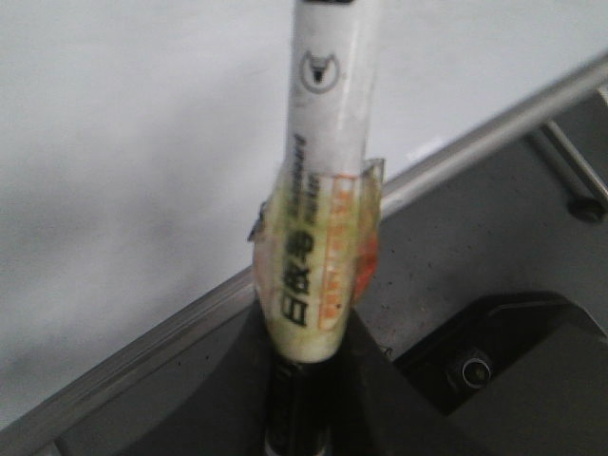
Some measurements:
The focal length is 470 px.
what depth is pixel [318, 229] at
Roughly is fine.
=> 9 cm
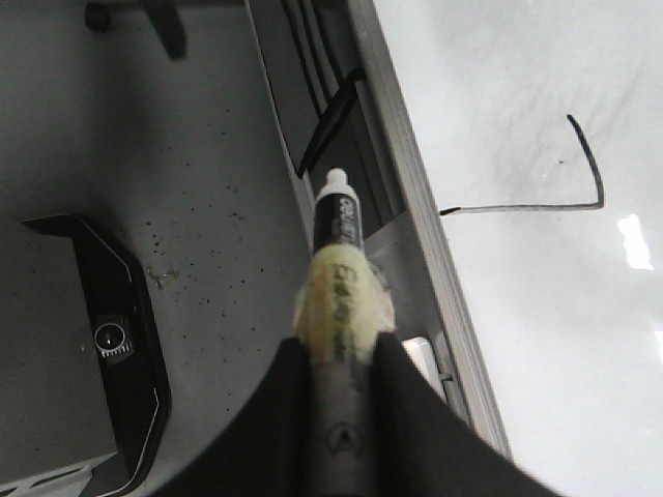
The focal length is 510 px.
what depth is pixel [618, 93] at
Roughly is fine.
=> 27 cm
